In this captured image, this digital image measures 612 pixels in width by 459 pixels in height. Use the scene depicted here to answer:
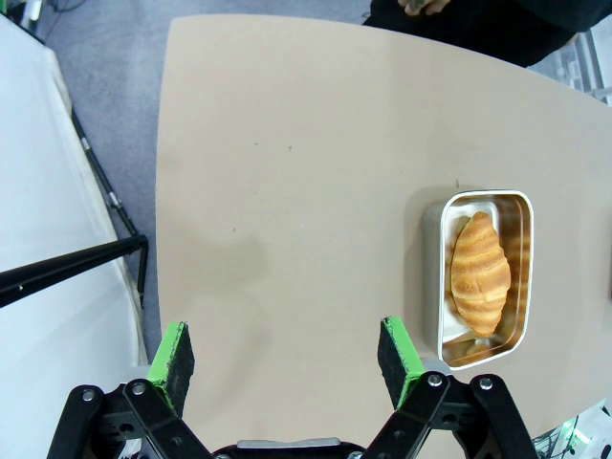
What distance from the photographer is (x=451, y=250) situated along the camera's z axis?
1.187ft

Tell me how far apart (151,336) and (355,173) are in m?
1.084

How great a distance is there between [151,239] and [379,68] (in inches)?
41.56

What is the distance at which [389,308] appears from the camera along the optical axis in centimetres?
36.1

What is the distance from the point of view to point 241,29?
31.2 centimetres

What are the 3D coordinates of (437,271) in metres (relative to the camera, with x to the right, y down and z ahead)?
(0.141, 0.035, 0.332)

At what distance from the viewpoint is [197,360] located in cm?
33.6

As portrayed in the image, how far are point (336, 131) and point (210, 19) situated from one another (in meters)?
0.180

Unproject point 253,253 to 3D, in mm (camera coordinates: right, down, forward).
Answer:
(-43, 16, 335)

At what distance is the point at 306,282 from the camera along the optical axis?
345 millimetres

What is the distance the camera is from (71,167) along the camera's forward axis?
3.339ft

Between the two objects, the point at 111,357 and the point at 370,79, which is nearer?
the point at 370,79

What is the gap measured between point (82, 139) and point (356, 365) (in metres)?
1.257

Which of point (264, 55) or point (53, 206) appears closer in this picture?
point (264, 55)

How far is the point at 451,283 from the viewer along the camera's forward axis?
35.3 centimetres

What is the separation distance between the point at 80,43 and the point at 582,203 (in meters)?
1.658

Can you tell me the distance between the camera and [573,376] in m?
0.431

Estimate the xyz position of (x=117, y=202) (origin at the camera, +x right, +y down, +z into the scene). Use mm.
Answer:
(-651, -125, 1128)

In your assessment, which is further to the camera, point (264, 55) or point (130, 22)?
point (130, 22)

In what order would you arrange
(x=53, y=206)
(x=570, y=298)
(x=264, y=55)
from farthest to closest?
(x=53, y=206) → (x=570, y=298) → (x=264, y=55)

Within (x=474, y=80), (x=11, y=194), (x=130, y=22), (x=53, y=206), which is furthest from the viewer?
(x=130, y=22)

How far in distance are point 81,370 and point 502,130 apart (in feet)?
3.169

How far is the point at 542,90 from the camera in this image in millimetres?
370
